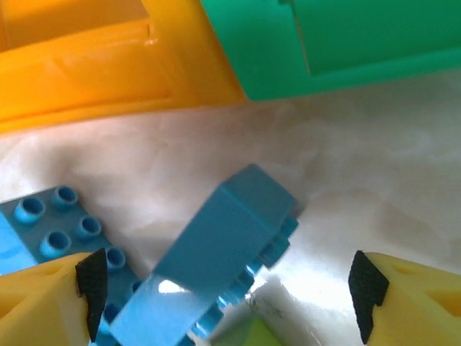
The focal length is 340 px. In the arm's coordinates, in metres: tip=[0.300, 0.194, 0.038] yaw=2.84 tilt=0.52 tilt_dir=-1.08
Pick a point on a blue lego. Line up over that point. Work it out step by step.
Blue lego: at (216, 254)
Spot straight below the gripper: (227, 269)
Error right in the image ≈ -0.003 m
Error up in the image ≈ 0.005 m
Image right, in the arm's axes = (cos(yaw), sin(yaw)) = (cos(2.84), sin(2.84)) = (-0.955, 0.297)
Image up, in the arm's axes = (-sin(yaw), cos(yaw)) = (-0.297, -0.955)
Move = error right * image right + error up * image up = -0.003 * (-0.955, 0.297) + 0.005 * (-0.297, -0.955) = (0.001, -0.006) m
Goal = tip + move = (0.300, 0.194) + (0.001, -0.006) = (0.301, 0.188) m
Length of the move = sqrt(0.001^2 + (-0.006)^2) = 0.006 m
Lined up before moving (within 0.02 m)? 0.006 < 0.02, so yes
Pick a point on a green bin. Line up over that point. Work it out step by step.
Green bin: at (339, 4)
Spot straight below the gripper: (227, 269)
Error right in the image ≈ 0.029 m
Error up in the image ≈ 0.062 m
Image right, in the arm's axes = (cos(yaw), sin(yaw)) = (cos(2.84), sin(2.84)) = (-0.955, 0.297)
Image up, in the arm's axes = (-sin(yaw), cos(yaw)) = (-0.297, -0.955)
Move = error right * image right + error up * image up = 0.029 * (-0.955, 0.297) + 0.062 * (-0.297, -0.955) = (-0.046, -0.051) m
Goal = tip + move = (0.300, 0.194) + (-0.046, -0.051) = (0.254, 0.143) m
Length of the move = sqrt((-0.046)^2 + (-0.051)^2) = 0.069 m
Lined up before moving (within 0.02 m)? 0.069 >= 0.02, so no
